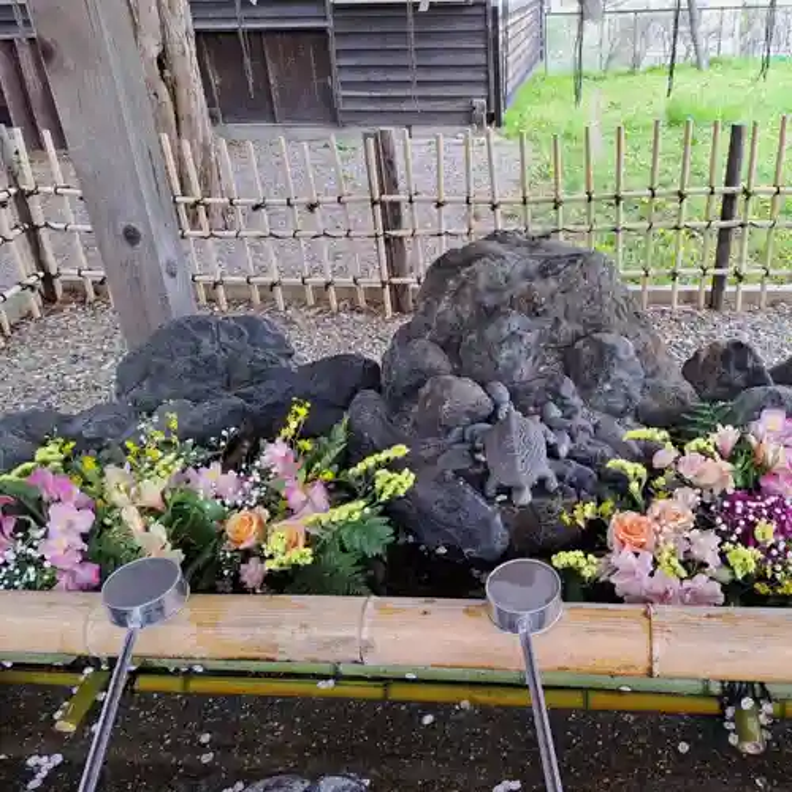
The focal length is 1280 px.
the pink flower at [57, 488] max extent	0.1m.
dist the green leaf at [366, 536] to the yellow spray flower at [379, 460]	0.1m.
